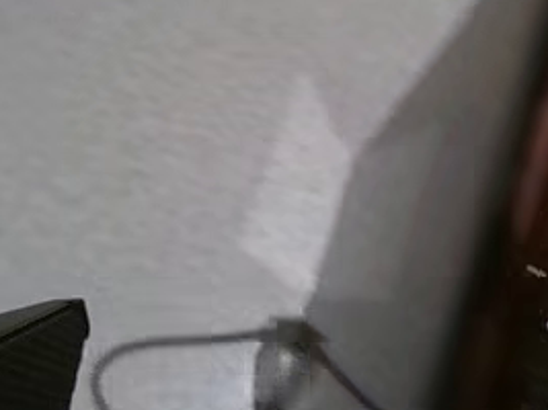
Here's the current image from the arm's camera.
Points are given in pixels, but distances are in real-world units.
Operator: Report the point-to-point distance between point column 333, row 273 and point column 118, row 251.
Robot: around 15.3cm
Operator: Compute the depth of point column 154, row 253 in camera coordinates.
Robot: around 57.6cm
Operator: From where the camera stands, is point column 393, row 109 or point column 471, row 253 closer?
Robot: point column 471, row 253
Operator: Tell me if point column 333, row 273 is nearer to the camera than 90cm.
Robot: yes
